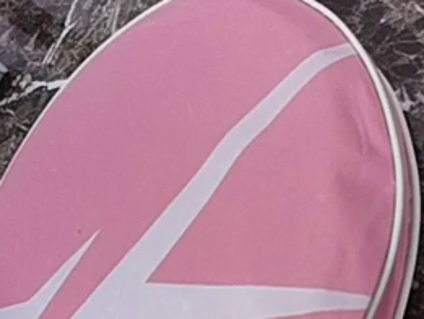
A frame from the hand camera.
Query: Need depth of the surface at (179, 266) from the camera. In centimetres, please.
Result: about 17.2 centimetres
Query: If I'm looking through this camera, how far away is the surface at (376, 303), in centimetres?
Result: about 12.9 centimetres
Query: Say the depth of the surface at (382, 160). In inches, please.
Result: about 5.8 inches
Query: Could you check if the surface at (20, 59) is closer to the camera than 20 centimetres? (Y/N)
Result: N
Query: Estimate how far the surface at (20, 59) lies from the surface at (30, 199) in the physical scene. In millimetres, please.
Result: about 155 millimetres
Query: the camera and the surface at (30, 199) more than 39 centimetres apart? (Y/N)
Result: N
